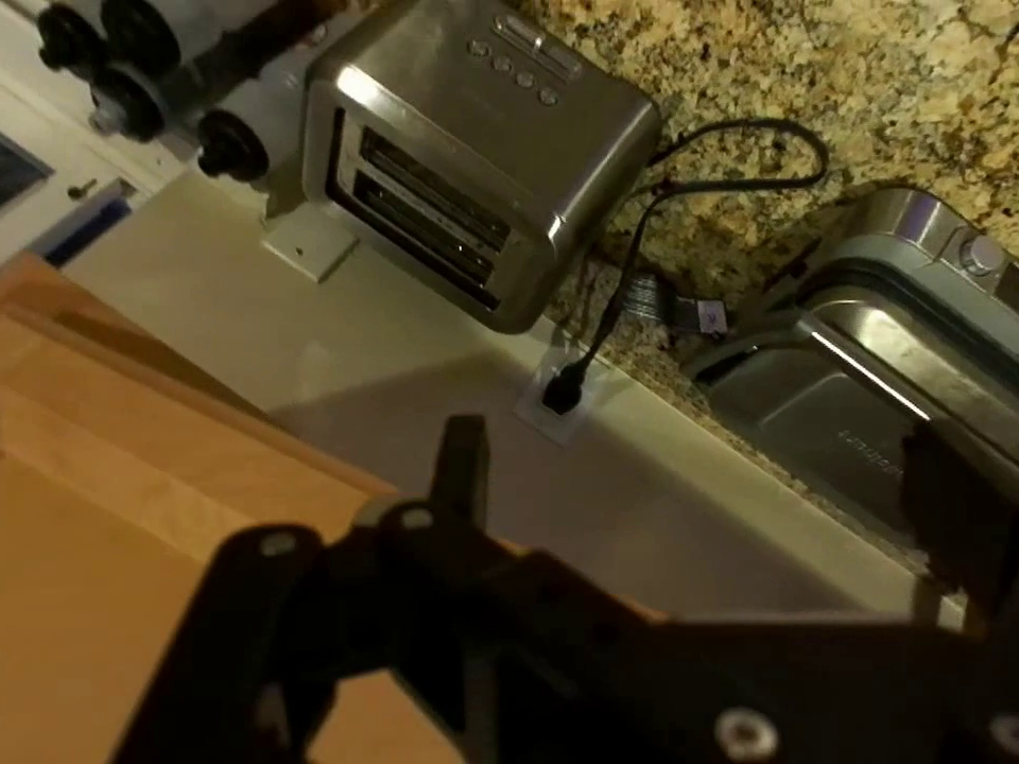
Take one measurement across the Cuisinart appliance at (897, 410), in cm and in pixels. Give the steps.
Real size: about 27.2 cm
Endpoints: (831, 498), (1013, 259)
Size in the image = sqrt((1013 - 831)^2 + (498 - 259)^2) = 300 px
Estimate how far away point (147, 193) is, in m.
0.792
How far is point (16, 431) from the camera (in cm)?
34.7
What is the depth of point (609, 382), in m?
0.856
